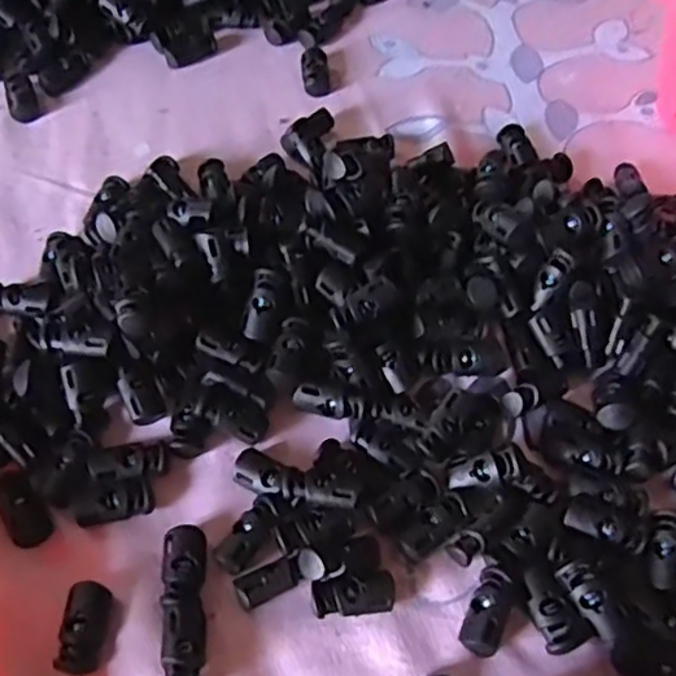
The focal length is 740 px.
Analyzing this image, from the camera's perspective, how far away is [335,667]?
231mm

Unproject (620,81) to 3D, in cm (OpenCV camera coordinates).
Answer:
(14.5, -13.1, 39.7)

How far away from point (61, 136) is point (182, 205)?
100 mm

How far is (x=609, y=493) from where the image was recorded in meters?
0.261

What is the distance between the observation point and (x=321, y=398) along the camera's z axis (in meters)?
0.277

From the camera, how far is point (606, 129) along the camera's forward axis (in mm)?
380

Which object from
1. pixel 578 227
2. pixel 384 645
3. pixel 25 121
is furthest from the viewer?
pixel 25 121

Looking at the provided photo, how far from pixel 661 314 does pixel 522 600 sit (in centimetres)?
12.5

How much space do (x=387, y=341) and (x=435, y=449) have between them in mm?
47

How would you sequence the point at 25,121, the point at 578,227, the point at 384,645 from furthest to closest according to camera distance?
1. the point at 25,121
2. the point at 578,227
3. the point at 384,645

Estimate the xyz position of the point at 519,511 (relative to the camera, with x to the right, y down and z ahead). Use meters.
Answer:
(0.063, 0.060, 0.254)

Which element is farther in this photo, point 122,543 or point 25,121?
point 25,121

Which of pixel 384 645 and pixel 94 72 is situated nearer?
pixel 384 645

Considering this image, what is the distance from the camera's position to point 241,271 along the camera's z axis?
28.9cm

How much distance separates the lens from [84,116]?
1.221 feet

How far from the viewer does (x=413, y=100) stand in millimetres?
383

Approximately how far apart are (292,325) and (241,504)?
2.81 inches

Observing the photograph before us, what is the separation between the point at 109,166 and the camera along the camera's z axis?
35.4 cm

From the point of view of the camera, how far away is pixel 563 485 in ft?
0.863

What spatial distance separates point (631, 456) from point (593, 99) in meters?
0.205

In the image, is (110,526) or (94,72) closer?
(110,526)

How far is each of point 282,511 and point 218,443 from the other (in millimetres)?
38

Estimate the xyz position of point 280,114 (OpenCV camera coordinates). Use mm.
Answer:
(-29, -111, 379)
